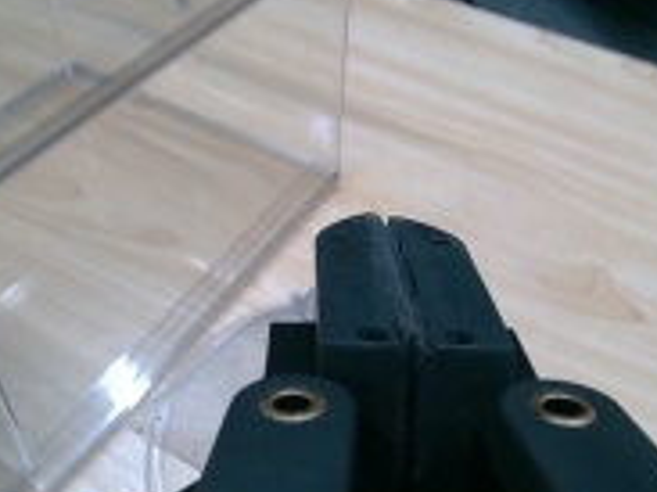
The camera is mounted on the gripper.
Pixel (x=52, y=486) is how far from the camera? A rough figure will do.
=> 223 mm.
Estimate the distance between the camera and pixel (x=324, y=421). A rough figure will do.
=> 71 mm.
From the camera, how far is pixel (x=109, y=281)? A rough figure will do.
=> 209 mm.
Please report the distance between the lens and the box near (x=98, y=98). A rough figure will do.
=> 176 mm.
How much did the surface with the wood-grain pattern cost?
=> I can't tell from the photo.
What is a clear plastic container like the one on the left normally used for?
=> It is normally used for storing or displaying things while keeping them visible.
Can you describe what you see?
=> My closed dark gripper fingers are above a light wood-grain surface, with a clear plastic container to the left and another clear, curved item partly hidden behind the gripper.
